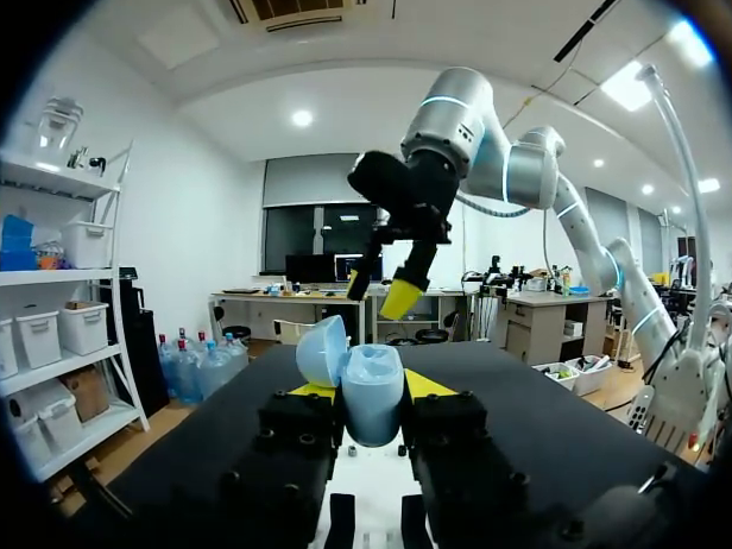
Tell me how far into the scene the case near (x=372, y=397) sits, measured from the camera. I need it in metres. I'd estimate 0.089 m.
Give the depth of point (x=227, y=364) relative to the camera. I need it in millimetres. 1426 mm or so.
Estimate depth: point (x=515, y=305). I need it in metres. The camera is 1.776 m from point (x=515, y=305).
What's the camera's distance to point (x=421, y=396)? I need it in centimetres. Approximately 8.6 cm.
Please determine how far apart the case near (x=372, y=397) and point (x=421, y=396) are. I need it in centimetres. The distance is about 1.9 cm.
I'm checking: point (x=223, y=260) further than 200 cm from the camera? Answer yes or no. Yes
